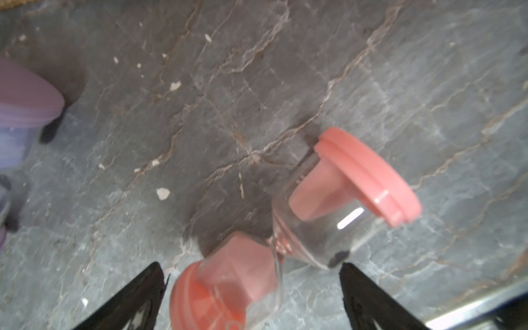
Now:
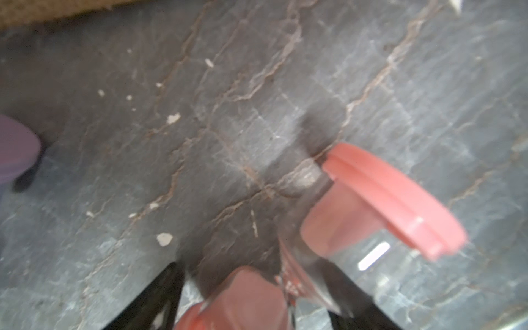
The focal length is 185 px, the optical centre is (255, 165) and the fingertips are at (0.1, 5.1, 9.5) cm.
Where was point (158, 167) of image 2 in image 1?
[161, 129]
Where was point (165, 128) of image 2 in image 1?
[168, 94]
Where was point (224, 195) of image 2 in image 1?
[216, 157]
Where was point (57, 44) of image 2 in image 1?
[81, 16]
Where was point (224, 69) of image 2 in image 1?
[220, 44]
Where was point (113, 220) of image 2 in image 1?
[121, 173]
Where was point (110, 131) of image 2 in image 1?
[122, 94]
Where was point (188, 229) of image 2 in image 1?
[184, 186]
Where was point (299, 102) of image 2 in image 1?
[285, 77]
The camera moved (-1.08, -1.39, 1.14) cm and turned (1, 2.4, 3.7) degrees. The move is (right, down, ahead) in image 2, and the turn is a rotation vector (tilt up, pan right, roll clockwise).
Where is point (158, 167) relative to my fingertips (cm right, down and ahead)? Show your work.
In image 1: (161, 129)
Lens distortion: small, but non-square pixels can throw off triangulation
Depth by eye ~ 8.6 cm
Right of the camera = (x - centre x) * depth / focal length = (158 - 255) * 8.6 / 185 = -4.5 cm
Down from the camera = (y - centre y) * depth / focal length = (167 - 165) * 8.6 / 185 = 0.1 cm
From the fingertips = (right, down, depth) - fingertips = (-4.5, 0.1, 8.6) - (0.1, 5.1, 9.5) = (-4.6, -5.0, -0.9) cm
Between the fingers? no
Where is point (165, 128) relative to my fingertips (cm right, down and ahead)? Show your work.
In image 1: (168, 94)
Lens distortion: small, but non-square pixels can throw off triangulation
Depth by eye ~ 8.2 cm
Right of the camera = (x - centre x) * depth / focal length = (165 - 255) * 8.2 / 185 = -4.0 cm
Down from the camera = (y - centre y) * depth / focal length = (128 - 165) * 8.2 / 185 = -1.6 cm
From the fingertips = (right, down, depth) - fingertips = (-4.0, -1.6, 8.2) - (0.1, 5.1, 9.5) = (-4.1, -6.7, -1.3) cm
Between the fingers? no
